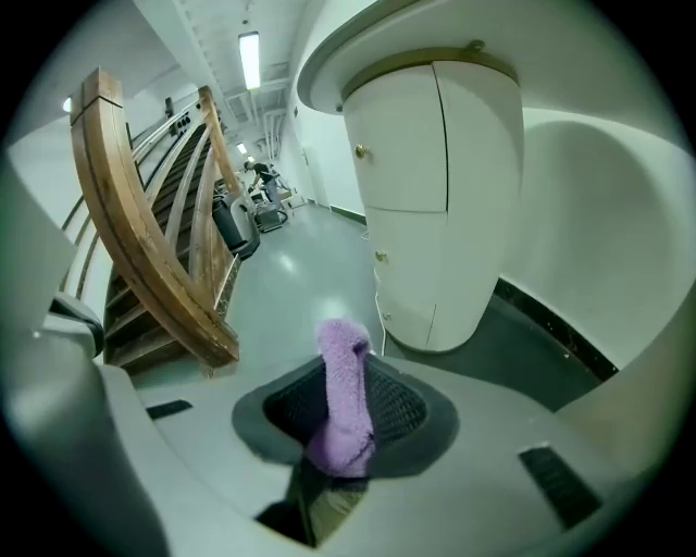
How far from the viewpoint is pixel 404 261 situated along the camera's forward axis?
0.33m

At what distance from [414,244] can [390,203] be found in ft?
0.28

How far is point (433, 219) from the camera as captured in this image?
0.24 m

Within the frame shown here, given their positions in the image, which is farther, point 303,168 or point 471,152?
point 303,168

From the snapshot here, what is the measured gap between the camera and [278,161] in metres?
3.89

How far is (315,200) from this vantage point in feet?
10.36

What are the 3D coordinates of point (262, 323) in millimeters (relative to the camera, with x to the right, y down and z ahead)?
(-445, 257, 813)

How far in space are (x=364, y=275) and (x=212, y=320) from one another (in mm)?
800

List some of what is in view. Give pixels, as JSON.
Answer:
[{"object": "wooden staircase", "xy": [143, 251]}, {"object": "cloth", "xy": [343, 415]}]

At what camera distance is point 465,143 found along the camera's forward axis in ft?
0.52

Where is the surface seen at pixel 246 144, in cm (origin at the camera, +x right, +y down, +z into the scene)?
(-271.6, -362.5, 338.1)

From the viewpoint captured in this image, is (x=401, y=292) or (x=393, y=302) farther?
(x=393, y=302)

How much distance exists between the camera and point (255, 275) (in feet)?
4.21

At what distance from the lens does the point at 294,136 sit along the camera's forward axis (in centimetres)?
264.4

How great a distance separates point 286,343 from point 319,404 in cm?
68.9

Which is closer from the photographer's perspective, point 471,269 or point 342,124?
point 471,269

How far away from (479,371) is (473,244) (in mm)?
445

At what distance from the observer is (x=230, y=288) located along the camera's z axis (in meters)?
1.12
